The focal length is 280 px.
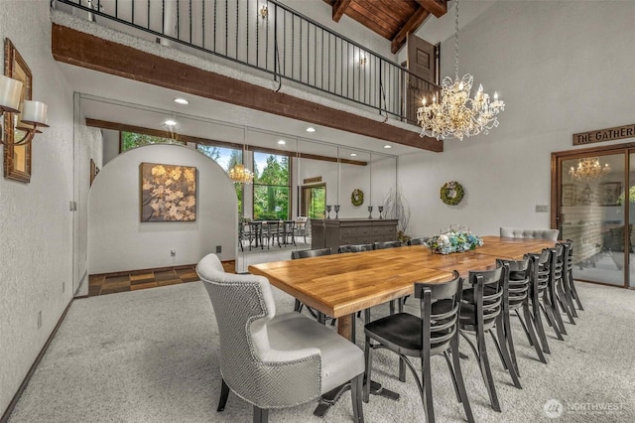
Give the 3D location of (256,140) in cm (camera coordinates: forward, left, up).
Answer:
(511, 113, 131)

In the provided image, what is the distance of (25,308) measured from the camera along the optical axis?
1870mm

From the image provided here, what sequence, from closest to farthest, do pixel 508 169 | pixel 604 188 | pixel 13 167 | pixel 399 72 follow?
1. pixel 13 167
2. pixel 604 188
3. pixel 508 169
4. pixel 399 72

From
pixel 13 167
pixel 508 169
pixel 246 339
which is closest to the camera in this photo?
pixel 246 339

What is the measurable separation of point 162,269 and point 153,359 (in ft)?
10.2

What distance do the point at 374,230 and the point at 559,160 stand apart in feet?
11.5

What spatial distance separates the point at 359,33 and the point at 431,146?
127 inches

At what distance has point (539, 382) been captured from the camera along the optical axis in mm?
1925

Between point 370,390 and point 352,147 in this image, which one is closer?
point 370,390

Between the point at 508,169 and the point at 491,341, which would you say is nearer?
the point at 491,341

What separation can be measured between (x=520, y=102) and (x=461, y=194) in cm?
201

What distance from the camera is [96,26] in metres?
2.63

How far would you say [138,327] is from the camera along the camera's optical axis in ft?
9.14

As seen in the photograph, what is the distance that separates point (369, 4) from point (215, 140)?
467 centimetres

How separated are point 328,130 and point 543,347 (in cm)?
406

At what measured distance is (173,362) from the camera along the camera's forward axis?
7.07 ft

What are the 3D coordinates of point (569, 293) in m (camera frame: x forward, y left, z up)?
(3.11, -2.83, -0.92)

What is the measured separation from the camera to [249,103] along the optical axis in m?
3.60

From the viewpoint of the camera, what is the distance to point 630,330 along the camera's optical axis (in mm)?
2758

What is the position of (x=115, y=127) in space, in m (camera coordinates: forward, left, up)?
(4.31, 3.15, 1.31)

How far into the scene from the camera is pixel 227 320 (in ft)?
4.45

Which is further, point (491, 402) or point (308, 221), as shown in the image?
point (308, 221)

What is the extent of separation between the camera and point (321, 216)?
6.15 meters
